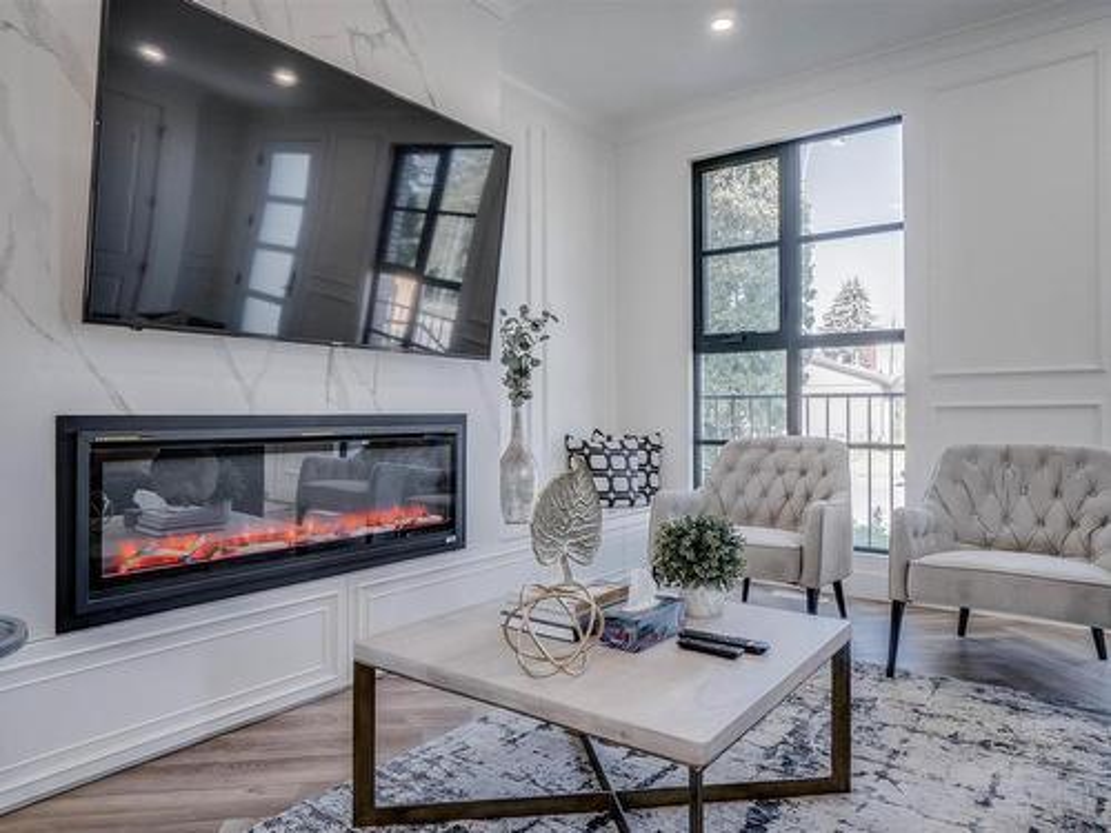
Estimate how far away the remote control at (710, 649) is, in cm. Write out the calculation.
Edge pixels: (676, 641), (743, 655)
Real size across the view ≈ 15.1 cm
Size in the image = √((743 - 676)² + (655 - 641)²) = 68 px
Focal length ≈ 740 px
Depth = focal length × real size / size in the image = 740 × 15.1 / 68 = 164.3 cm
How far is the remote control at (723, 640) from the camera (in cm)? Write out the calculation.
Edge pixels: (679, 632), (768, 649)
Real size across the view ≈ 20.8 cm
Size in the image = √((768 - 679)² + (649 - 632)²) = 91 px
Depth = focal length × real size / size in the image = 740 × 20.8 / 91 = 169.1 cm
